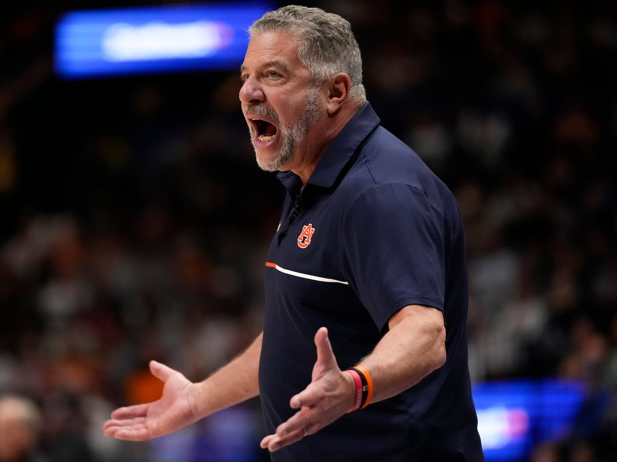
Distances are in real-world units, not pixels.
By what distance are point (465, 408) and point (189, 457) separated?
9854mm

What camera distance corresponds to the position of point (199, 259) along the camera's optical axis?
19.0 m

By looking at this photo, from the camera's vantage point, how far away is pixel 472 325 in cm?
1579

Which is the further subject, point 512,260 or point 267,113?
point 512,260

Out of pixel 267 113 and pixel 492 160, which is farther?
pixel 492 160

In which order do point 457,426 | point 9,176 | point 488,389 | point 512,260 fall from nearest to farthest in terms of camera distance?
point 457,426 < point 488,389 < point 512,260 < point 9,176

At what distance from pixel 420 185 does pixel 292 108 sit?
0.66 m

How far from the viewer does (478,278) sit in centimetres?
1702

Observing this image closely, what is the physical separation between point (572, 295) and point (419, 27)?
20.3 ft

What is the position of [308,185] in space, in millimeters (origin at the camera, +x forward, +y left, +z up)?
(4988, -1, 126)

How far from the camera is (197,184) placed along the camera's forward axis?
67.1 feet

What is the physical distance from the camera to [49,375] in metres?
15.7

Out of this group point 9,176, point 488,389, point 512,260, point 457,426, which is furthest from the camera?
point 9,176

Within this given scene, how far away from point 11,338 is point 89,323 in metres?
0.76

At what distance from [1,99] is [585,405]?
394 inches

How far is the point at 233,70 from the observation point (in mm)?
21780

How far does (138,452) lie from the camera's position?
47.4 feet

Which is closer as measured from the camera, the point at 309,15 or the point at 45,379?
the point at 309,15

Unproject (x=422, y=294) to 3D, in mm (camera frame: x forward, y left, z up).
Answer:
(4192, -263, -148)

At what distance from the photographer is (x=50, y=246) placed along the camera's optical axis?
19.3 m

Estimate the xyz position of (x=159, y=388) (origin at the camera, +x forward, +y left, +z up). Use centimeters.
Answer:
(1591, 131, -138)

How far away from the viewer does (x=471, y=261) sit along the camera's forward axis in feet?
56.5

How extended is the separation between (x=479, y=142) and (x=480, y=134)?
107 mm
